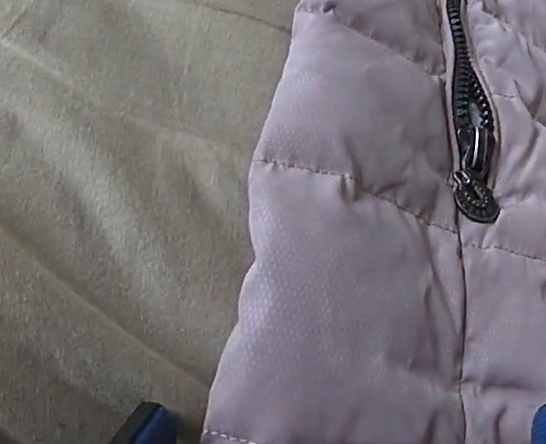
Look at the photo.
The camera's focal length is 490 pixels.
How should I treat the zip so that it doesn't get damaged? Pull it gently along its track and keep the fabric clear of the teeth.
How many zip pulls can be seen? Just one
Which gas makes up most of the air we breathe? Nitrogen
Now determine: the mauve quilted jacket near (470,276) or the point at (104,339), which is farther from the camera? the mauve quilted jacket near (470,276)
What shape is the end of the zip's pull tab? It is rounded, roughly like an oval.
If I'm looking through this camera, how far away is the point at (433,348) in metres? around 0.133 meters
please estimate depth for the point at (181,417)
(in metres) around 0.116 meters
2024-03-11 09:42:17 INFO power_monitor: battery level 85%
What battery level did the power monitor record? 85%
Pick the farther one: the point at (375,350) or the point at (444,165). the point at (444,165)
